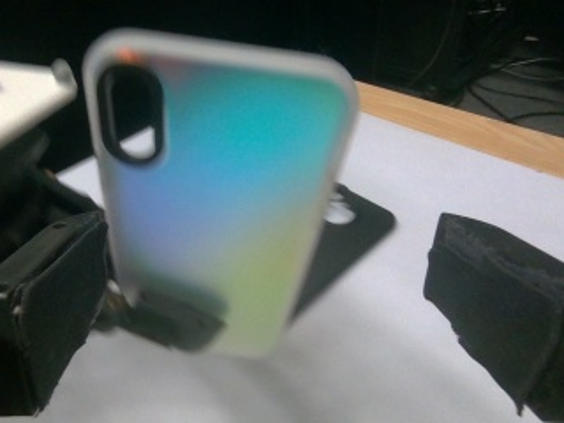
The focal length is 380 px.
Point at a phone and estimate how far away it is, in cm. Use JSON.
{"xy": [222, 117], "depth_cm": 10.0}
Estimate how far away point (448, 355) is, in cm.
24.7
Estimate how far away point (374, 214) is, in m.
0.34
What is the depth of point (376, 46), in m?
1.43
